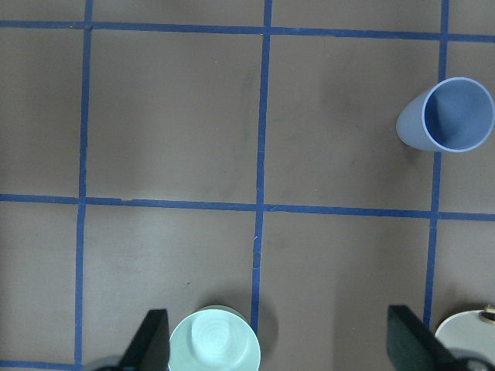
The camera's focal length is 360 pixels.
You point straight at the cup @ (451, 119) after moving 9.4in to the right and 4.4in up.
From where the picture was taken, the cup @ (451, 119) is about 17.7in away.
